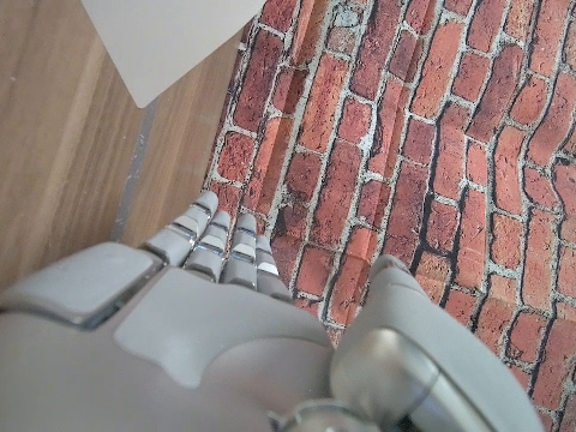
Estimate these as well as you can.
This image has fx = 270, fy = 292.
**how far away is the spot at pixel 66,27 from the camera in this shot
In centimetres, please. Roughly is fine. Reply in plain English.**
The z-distance from the camera to the spot at pixel 66,27 is 12cm.

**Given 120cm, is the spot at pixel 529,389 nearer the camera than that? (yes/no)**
yes

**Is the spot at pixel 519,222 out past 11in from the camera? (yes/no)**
yes

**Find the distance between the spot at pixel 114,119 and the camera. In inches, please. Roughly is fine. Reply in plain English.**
In this image, the depth of the spot at pixel 114,119 is roughly 7in.

